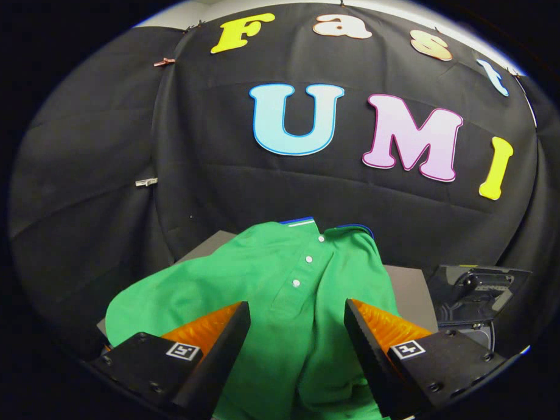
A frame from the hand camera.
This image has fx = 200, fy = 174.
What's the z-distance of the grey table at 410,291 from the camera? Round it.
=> Somewhere near 22 centimetres.
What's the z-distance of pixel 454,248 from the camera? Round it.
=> Somewhere near 62 centimetres.
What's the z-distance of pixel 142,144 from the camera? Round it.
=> Somewhere near 68 centimetres.
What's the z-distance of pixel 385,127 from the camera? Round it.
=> Somewhere near 57 centimetres.
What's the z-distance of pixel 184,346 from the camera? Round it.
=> Somewhere near 6 centimetres.
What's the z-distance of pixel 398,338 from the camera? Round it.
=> Somewhere near 7 centimetres.
